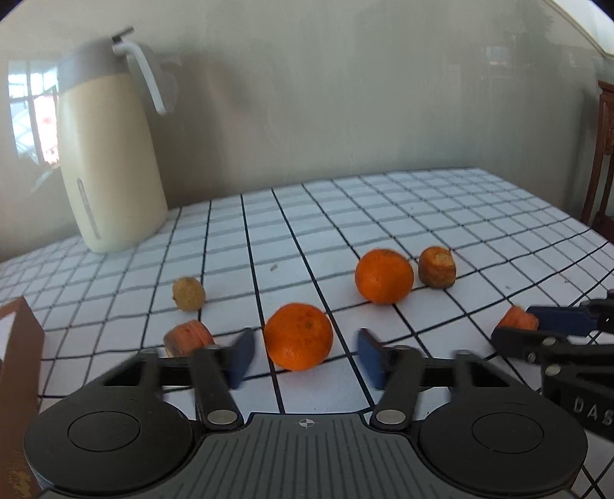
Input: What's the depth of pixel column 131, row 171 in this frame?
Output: About 0.286 meters
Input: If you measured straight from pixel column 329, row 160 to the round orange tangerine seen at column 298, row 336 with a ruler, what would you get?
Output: About 0.391 meters
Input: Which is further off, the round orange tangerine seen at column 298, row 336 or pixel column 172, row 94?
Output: Pixel column 172, row 94
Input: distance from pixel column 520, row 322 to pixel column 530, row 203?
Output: About 0.348 meters
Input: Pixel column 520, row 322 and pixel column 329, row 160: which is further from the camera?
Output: Pixel column 329, row 160
